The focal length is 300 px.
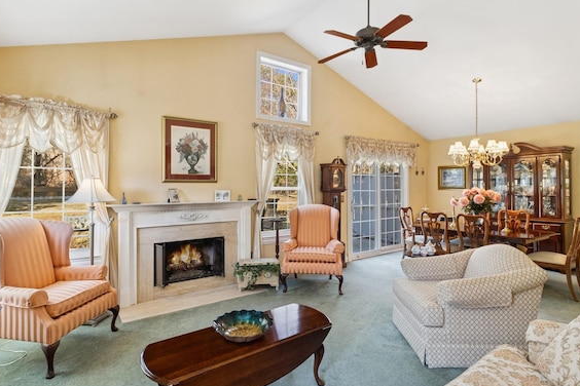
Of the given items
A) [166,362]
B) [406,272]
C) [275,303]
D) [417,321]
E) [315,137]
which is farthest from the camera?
[315,137]

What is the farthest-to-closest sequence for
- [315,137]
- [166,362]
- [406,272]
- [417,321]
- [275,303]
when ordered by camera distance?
[315,137], [275,303], [406,272], [417,321], [166,362]

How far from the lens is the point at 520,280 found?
2.23 metres

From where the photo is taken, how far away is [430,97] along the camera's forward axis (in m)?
5.31

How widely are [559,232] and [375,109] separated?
3610mm

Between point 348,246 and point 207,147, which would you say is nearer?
point 207,147

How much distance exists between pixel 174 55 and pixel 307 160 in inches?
97.8

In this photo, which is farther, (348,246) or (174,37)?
(348,246)

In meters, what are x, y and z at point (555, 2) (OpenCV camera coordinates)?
(2.80, -2.01, 3.19)

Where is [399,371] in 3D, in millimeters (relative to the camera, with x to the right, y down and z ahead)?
(802, 1311, 2262)

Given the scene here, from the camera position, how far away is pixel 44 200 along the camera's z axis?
320 cm

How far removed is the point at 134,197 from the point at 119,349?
5.66ft

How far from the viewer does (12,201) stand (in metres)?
3.04

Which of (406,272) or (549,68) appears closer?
(406,272)

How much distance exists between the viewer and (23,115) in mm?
2904

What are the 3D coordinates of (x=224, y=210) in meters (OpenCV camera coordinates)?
(-0.91, 0.25, 4.11)

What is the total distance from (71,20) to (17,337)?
2.77m

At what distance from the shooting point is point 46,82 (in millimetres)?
3072

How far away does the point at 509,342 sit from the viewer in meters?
2.31

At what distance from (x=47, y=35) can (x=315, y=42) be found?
350 centimetres

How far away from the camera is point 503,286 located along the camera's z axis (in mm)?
2194

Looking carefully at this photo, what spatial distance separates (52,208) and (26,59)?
1594mm

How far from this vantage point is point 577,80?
4.17 metres
